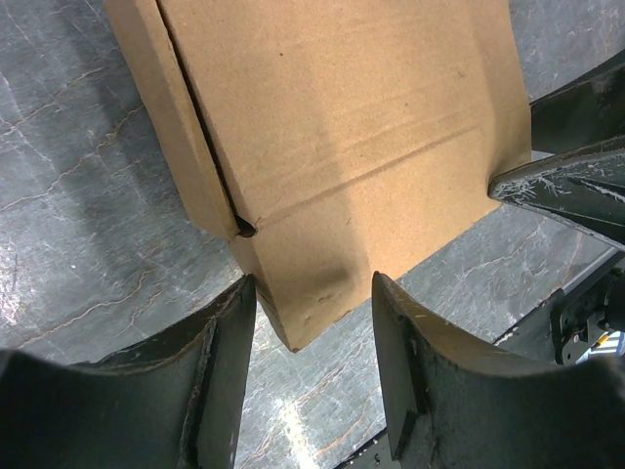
Question: Camera-to-point at [321, 120] range? Roughly is fine.
Answer: 14 centimeters or so.

Question: What's the distance from my viewpoint to the point at [282, 226]? Roughly is fine.
Answer: Roughly 13 centimeters.

Question: What depth would a depth sensor at the camera report for the point at [339, 231]? Roughly is fine.
Answer: I'd estimate 15 centimeters.

Question: distance the point at [527, 44] and the point at [282, 226]
Roughly is fine.
Answer: About 28 centimeters apart.

